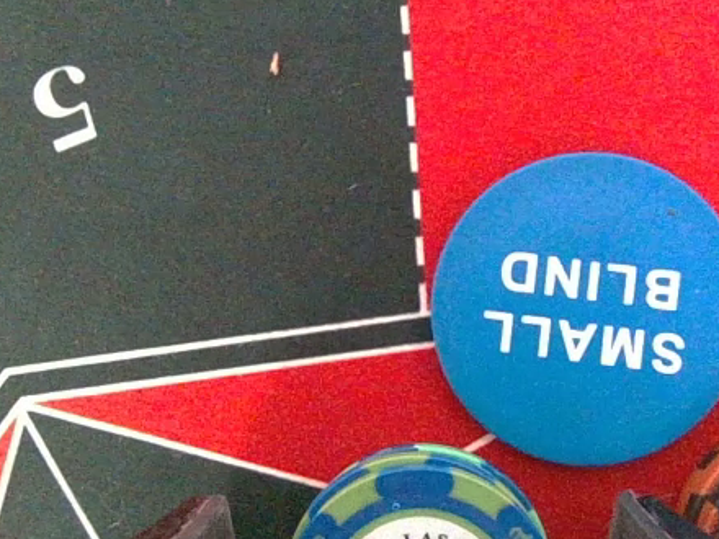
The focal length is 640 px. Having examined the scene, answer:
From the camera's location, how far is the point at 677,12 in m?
0.102

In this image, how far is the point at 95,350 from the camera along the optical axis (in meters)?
0.107

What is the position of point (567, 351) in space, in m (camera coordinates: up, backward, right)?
(-0.013, -0.095, 0.032)

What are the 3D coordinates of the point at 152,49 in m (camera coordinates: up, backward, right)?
(0.036, -0.110, -0.034)

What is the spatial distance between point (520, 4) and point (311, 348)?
0.066 meters

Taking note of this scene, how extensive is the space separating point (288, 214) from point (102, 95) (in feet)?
0.123

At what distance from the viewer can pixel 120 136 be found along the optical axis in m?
0.110

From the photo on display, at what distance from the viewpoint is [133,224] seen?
0.355 feet

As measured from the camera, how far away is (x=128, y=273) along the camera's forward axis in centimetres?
10.8

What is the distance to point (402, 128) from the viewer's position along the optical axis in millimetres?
105

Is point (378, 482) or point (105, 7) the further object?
point (105, 7)

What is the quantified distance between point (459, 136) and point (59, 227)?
0.222 feet

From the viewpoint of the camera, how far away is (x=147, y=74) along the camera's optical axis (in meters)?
0.110

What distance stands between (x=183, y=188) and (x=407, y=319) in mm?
43

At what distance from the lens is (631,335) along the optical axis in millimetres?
94

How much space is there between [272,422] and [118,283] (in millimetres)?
34

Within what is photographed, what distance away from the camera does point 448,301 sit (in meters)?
0.098

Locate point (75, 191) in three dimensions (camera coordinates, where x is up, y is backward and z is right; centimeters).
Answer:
(1.3, -11.0, -4.7)

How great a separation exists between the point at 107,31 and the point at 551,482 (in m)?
0.104
